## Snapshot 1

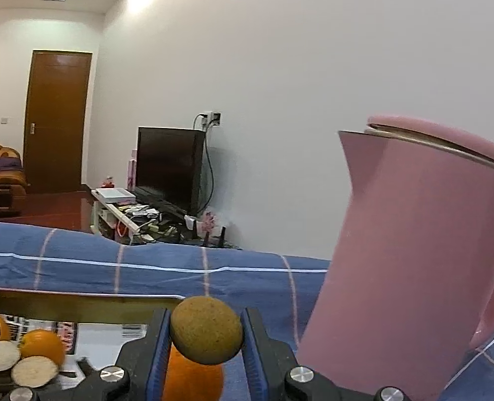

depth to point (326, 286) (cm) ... 23
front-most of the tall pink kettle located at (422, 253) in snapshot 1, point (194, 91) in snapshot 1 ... tall pink kettle located at (422, 253) in snapshot 1
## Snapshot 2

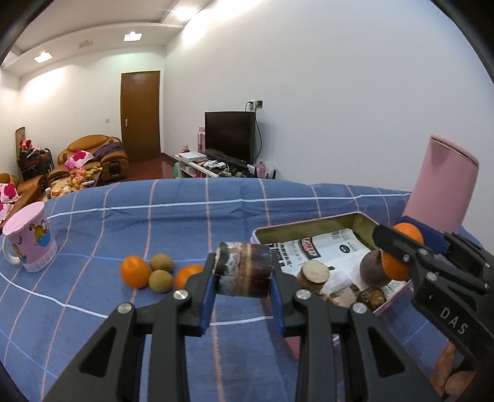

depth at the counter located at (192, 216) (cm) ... 27
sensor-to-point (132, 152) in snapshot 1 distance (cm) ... 230
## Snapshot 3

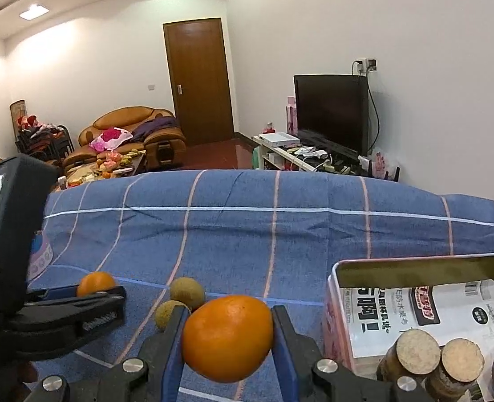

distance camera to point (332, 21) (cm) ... 151
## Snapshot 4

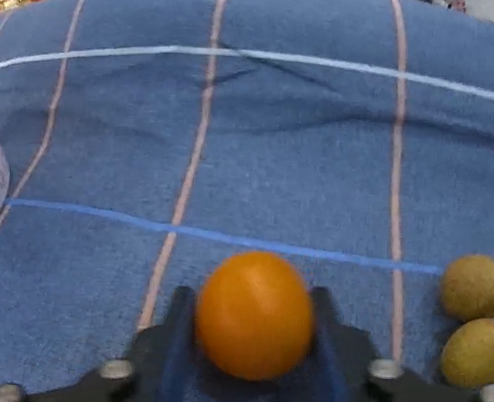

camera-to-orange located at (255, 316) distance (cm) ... 10
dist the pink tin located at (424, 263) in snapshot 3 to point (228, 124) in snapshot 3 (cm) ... 436
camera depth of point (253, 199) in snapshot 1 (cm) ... 143
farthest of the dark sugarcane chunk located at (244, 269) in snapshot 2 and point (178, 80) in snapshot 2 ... point (178, 80) in snapshot 2
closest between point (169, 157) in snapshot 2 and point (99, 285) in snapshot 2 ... point (99, 285) in snapshot 2
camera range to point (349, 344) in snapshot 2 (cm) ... 5
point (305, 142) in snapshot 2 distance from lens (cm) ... 121
